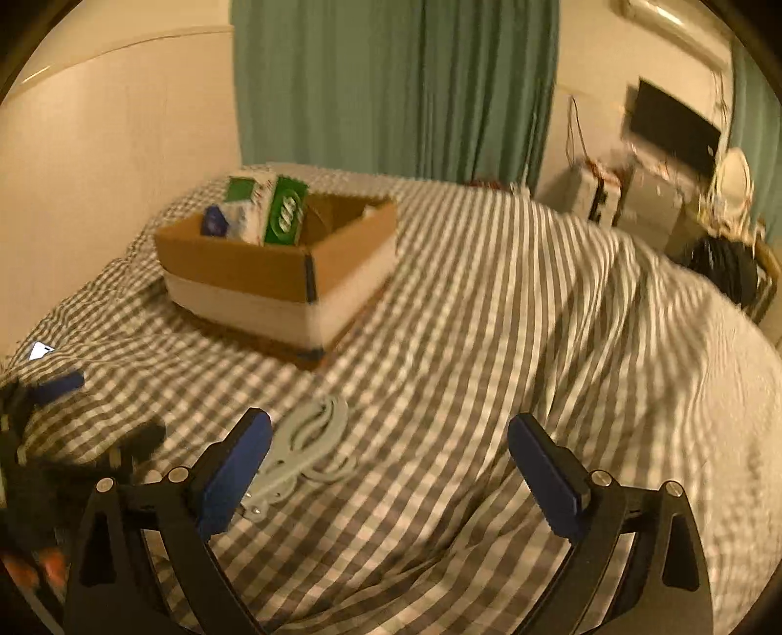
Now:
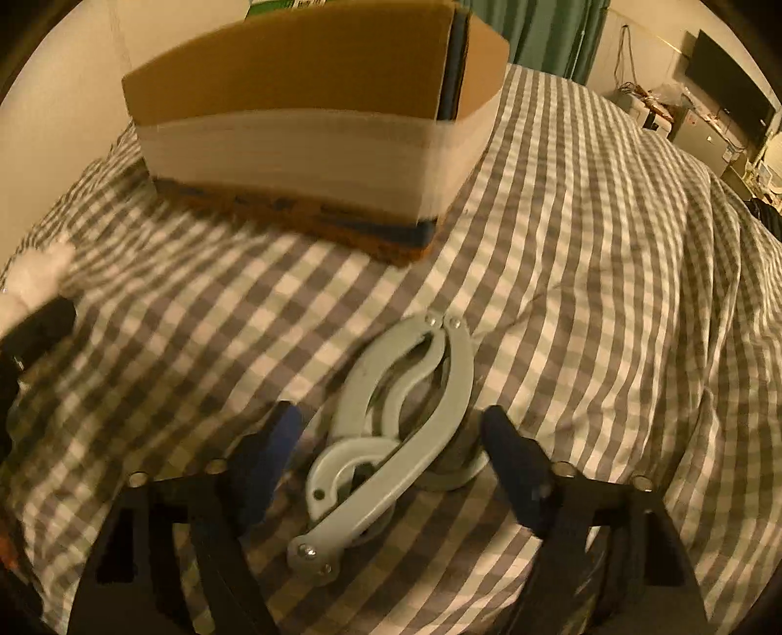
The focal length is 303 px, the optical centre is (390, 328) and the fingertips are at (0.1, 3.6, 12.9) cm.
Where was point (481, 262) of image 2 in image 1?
[363, 365]
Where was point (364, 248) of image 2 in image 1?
[292, 361]
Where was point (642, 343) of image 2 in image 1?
[485, 405]
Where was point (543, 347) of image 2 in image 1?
[396, 412]
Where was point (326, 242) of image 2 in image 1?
[273, 357]
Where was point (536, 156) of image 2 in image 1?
[430, 278]
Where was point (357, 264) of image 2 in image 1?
[289, 370]
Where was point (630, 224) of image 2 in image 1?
[498, 318]
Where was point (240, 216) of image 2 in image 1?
[229, 339]
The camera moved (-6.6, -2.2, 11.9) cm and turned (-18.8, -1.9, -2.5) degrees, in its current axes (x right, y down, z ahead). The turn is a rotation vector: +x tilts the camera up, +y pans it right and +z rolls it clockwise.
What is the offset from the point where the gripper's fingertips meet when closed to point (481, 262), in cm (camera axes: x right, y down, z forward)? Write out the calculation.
Same point in image 1: (363, 365)
Lens distortion: small
Corrected for the turn = (363, 365) rotated by (18.8, 1.9, 2.5) degrees = (373, 264)
Parallax in x = 373 - 481 = -108 px
Pixels from centre = 373 - 390 = -17 px
Depth = (focal length * move right - pixels from centre * move ahead) / parallax = (303 * (-6.6) - (-17) * 11.9) / (-108) = (-1999.8 - (-202.3)) / (-108) = -1797.5 / (-108) = 16.6 cm
Right of the camera: about 5.3 cm
Down from the camera: about -3.8 cm
Offset = (right, down, depth) - fingertips = (5.3, -3.8, 16.6) - (0.1, 3.6, 12.9) = (5.2, -7.4, 3.7) cm
If I closed now, would that point be between the fingertips? no
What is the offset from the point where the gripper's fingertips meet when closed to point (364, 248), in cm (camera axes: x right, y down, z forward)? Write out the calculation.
Same point in image 1: (292, 361)
Lens distortion: too large to triangulate
Estimated depth: about 13.9 cm
Right of the camera = (x - centre x) * depth / focal length = (364 - 390) * 13.9 / 303 = -1.2 cm
Down from the camera = (y - centre y) * depth / focal length = (248 - 328) * 13.9 / 303 = -3.7 cm
Offset = (right, down, depth) - fingertips = (-1.2, -3.7, 13.9) - (0.1, 3.6, 12.9) = (-1.3, -7.3, 1.0) cm
If I closed now, would that point be between the fingertips? no
